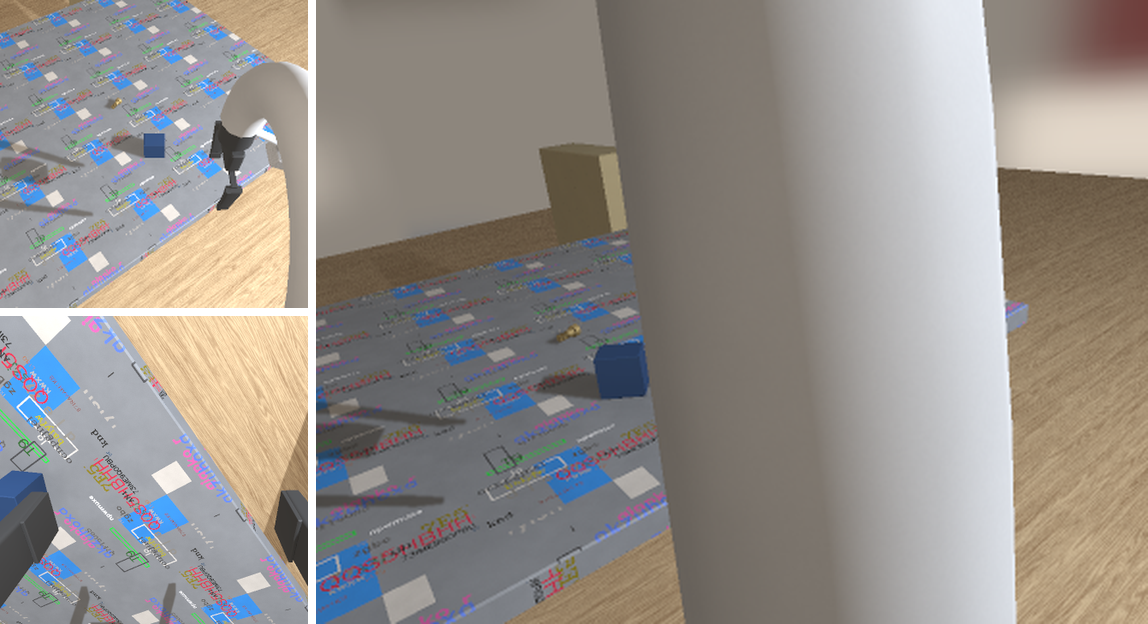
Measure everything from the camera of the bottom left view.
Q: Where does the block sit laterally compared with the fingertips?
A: 186 millimetres left
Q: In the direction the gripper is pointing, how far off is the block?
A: 156 millimetres
